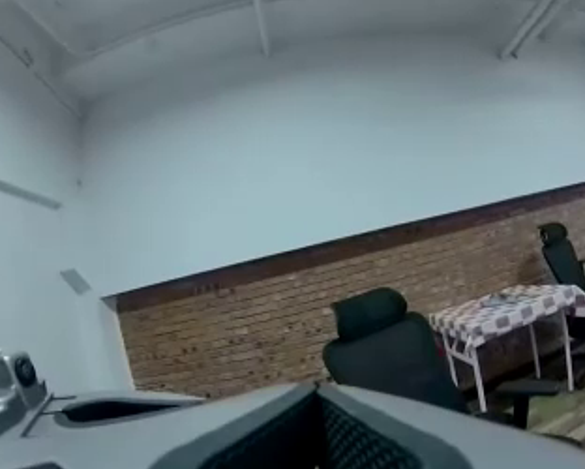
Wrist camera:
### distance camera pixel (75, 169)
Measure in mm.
1946 mm or so.

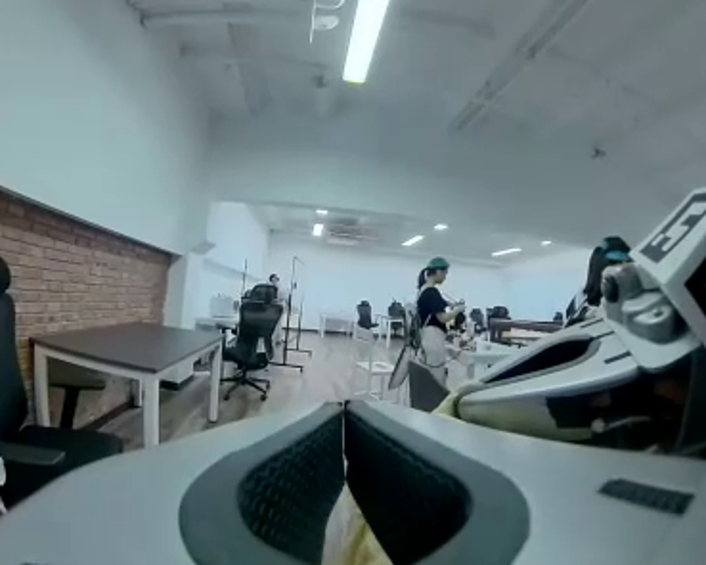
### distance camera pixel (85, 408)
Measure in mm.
1411 mm or so.

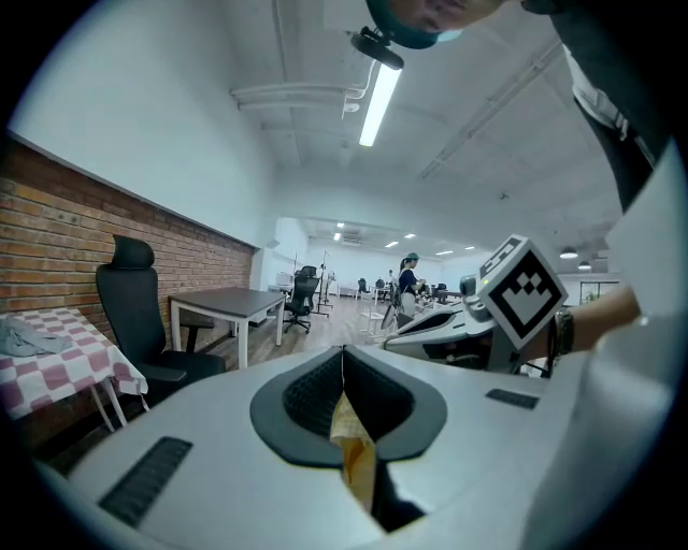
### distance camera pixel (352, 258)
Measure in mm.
5082 mm or so.

